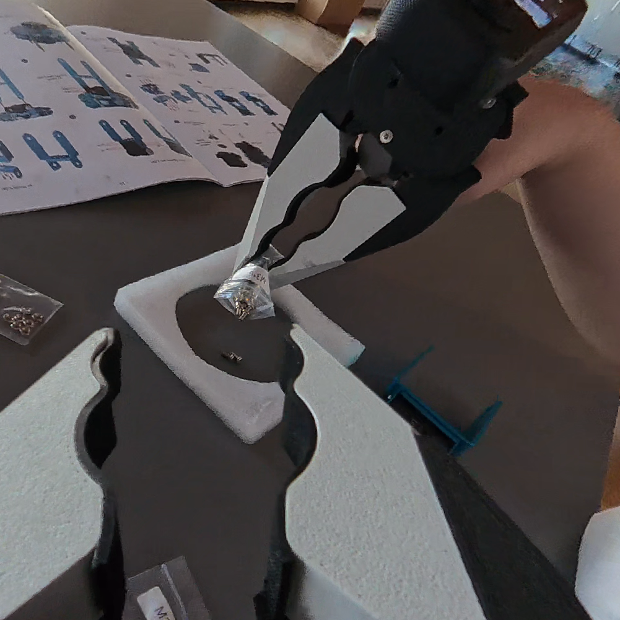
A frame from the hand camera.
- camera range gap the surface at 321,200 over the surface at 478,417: 13.1 cm
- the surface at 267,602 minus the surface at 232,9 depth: -507.4 cm
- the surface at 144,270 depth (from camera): 31.5 cm
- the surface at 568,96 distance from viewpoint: 31.5 cm
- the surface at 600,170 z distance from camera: 33.1 cm
